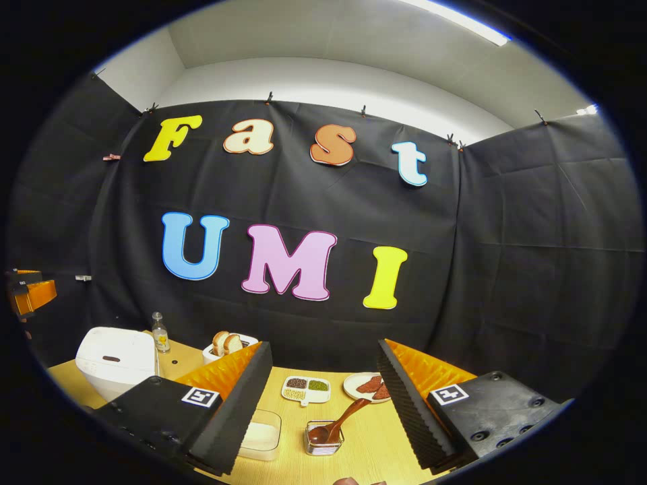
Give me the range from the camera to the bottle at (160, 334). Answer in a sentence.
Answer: The z-distance from the camera to the bottle at (160, 334) is 56.7 centimeters.
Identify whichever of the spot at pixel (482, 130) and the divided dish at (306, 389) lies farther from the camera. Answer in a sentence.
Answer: Between the divided dish at (306, 389) and the spot at pixel (482, 130), the one that lies farther from the camera is the spot at pixel (482, 130).
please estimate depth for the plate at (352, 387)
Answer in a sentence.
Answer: From the lens, the plate at (352, 387) is about 57.1 centimeters away.
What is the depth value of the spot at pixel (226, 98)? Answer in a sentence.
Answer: The camera is separated from the spot at pixel (226, 98) by 83.1 centimeters.
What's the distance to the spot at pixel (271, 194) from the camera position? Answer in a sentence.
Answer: In this image, the depth of the spot at pixel (271, 194) is roughly 86.2 centimeters.
